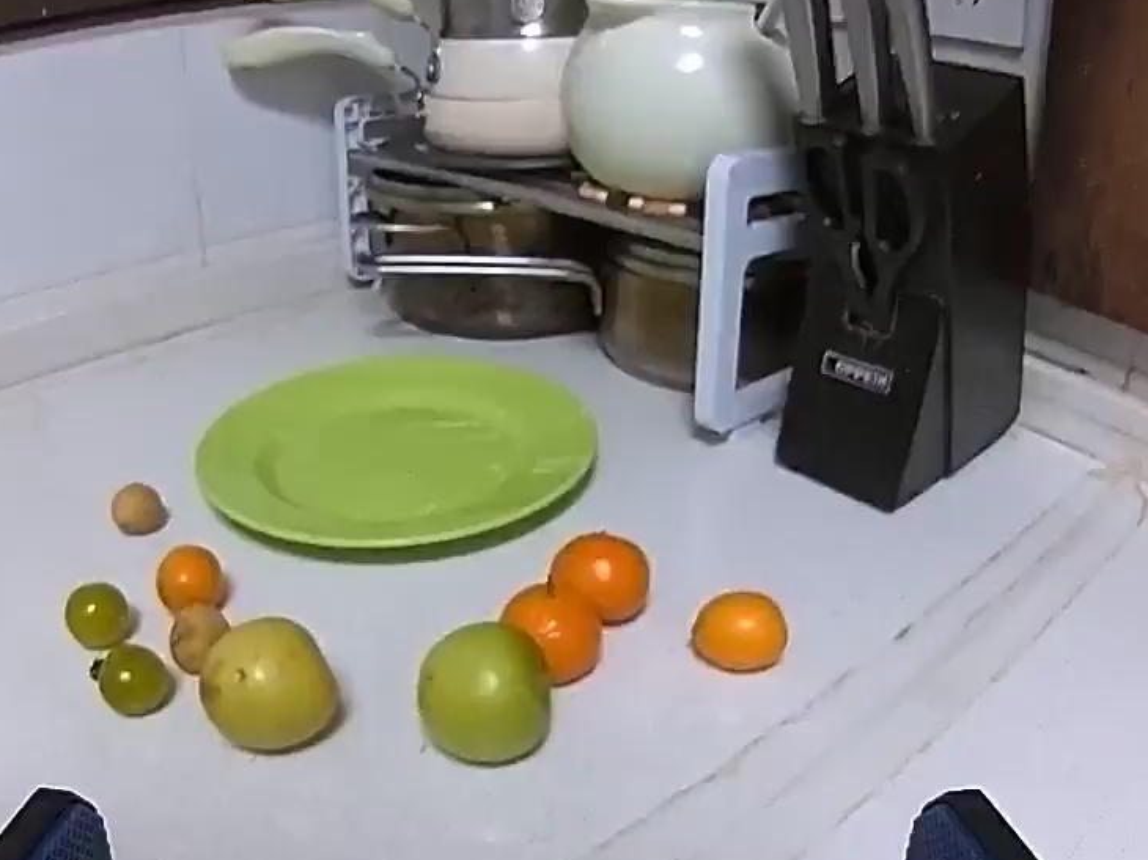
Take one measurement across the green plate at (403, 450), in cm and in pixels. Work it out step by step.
Real span ≈ 22.0 cm
Edge pixels: (196, 475), (595, 431)
Span in pixels = √((595 - 196)² + (475 - 431)²) = 401 px
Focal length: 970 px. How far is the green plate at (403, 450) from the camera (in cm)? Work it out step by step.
Depth = focal length · real span / span in pixels = 970 · 22.0 / 401 = 53.2 cm
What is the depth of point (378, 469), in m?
0.532
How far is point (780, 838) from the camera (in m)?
0.311
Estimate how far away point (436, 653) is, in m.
0.342
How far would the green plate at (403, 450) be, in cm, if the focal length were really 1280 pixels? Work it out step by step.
Depth = focal length · real span / span in pixels = 1280 · 22.0 / 401 = 70.2 cm
